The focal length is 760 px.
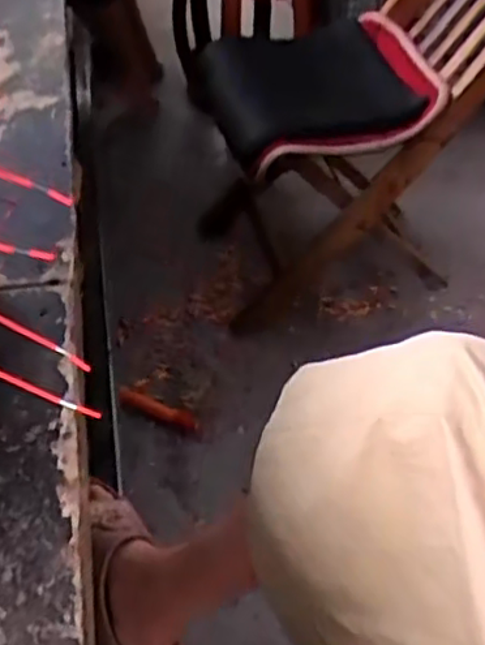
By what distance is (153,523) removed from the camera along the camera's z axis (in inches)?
41.66

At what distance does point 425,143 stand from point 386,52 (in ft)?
0.85

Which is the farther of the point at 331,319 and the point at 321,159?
the point at 331,319

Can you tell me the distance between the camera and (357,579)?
1.973ft

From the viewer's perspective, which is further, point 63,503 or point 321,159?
point 321,159

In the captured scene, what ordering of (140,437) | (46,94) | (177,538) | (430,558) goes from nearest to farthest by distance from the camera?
(430,558)
(46,94)
(177,538)
(140,437)

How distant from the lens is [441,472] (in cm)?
53.3

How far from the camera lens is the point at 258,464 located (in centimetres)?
65.9

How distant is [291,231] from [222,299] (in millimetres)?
242

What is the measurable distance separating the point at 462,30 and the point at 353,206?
0.32 m

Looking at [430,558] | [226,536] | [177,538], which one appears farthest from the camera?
[177,538]

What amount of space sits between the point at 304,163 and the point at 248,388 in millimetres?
372

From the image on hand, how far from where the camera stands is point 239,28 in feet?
5.81

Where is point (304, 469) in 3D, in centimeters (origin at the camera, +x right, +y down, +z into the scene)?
(5.1, 12.1, 61.0)

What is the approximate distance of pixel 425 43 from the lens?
4.095 ft

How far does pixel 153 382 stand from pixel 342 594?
0.67 m

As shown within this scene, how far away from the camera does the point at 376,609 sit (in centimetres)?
59.6

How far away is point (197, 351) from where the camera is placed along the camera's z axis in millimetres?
1295

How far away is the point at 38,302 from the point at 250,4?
51.11 inches

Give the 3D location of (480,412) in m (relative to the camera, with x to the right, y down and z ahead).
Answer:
(0.164, 0.062, 0.507)

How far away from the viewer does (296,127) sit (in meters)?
1.10

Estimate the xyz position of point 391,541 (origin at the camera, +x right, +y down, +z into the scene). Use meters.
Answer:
(0.115, 0.169, 0.566)

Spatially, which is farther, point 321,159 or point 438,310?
point 438,310
